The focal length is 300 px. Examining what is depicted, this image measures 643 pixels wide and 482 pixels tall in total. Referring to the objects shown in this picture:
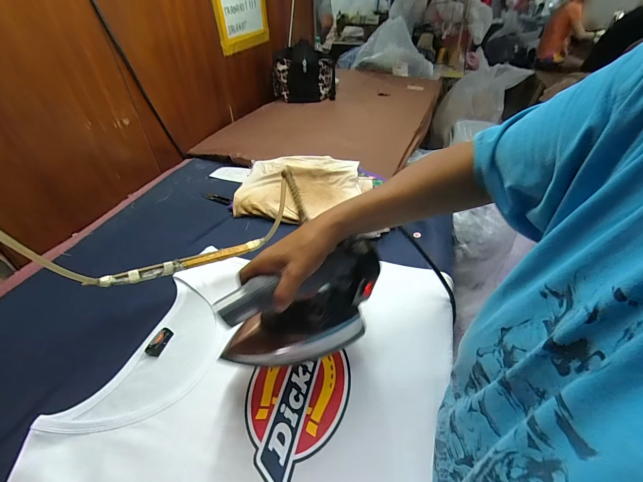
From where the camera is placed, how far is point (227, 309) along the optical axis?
314mm

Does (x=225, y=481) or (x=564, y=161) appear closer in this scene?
(x=564, y=161)

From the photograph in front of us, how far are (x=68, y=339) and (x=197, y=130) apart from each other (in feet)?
2.59

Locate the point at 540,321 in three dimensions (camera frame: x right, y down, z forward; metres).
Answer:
(0.162, 0.060, 0.222)

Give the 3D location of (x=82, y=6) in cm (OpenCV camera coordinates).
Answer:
(-49.9, -49.0, 62.7)

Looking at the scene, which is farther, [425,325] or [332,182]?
[332,182]

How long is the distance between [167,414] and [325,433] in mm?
210

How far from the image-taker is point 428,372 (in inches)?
17.31

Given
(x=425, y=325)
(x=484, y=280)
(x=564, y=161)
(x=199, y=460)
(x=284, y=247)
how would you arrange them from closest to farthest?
(x=564, y=161) → (x=284, y=247) → (x=199, y=460) → (x=425, y=325) → (x=484, y=280)

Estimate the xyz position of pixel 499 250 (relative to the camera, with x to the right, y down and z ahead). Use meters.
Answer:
(0.478, 0.026, 0.804)

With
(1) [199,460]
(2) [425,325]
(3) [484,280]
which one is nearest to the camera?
(1) [199,460]

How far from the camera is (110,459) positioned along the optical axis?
0.36m

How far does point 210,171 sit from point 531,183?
0.82 m

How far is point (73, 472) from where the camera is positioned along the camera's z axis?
34.4 cm

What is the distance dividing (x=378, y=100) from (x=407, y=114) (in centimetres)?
20.3

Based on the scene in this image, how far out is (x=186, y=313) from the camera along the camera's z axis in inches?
20.50

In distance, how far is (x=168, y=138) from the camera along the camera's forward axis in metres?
0.92

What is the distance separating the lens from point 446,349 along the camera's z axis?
1.531 feet

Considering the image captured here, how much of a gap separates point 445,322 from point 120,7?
1.01 m

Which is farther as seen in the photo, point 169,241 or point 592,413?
point 169,241

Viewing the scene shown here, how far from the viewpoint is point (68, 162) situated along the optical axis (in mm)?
661

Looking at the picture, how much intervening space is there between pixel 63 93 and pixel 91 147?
118mm

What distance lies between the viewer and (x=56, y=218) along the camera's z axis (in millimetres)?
654
